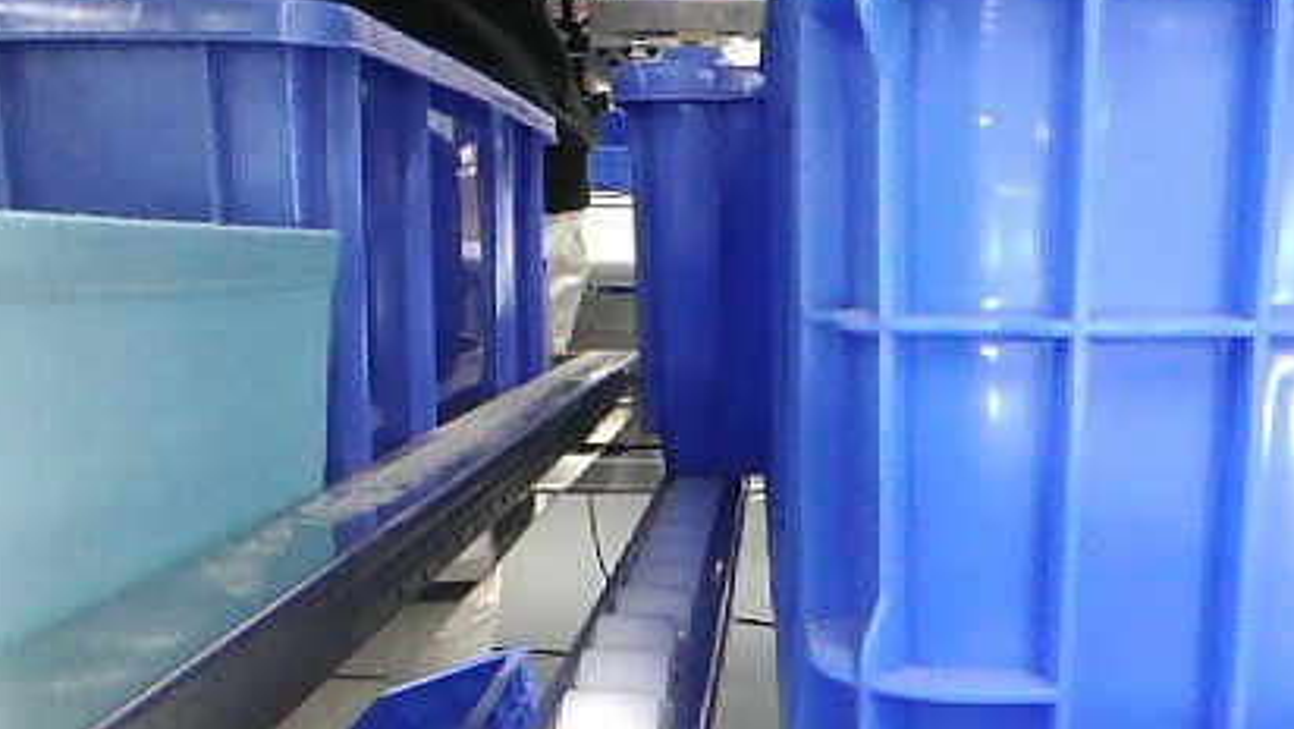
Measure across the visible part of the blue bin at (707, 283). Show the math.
True size ≈ 17.4 cm
Opposite edges: (686, 47), (724, 473)
Size in pixels = √((724 − 686)² + (473 − 47)²) = 428 px
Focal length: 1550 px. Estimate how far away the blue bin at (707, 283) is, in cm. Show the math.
Depth = focal length × true size / size in pixels = 1550 × 17.4 / 428 = 63.0 cm
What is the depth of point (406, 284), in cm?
57.8
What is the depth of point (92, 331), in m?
0.32
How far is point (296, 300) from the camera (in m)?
0.45
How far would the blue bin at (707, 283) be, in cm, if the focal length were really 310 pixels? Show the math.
Depth = focal length × true size / size in pixels = 310 × 17.4 / 428 = 12.6 cm
